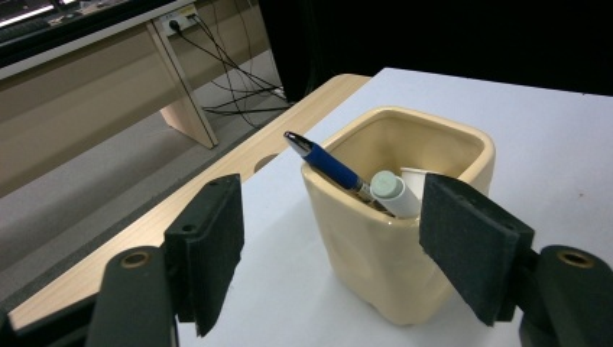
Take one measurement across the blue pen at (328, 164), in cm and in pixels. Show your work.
Real span ≈ 6.7 cm
Edge pixels: (285, 132), (374, 199)
Span in the image = sqrt((374 - 285)^2 + (199 - 132)^2) = 111 px
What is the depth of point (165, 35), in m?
1.356
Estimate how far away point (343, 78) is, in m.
0.550
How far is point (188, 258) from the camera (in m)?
0.068
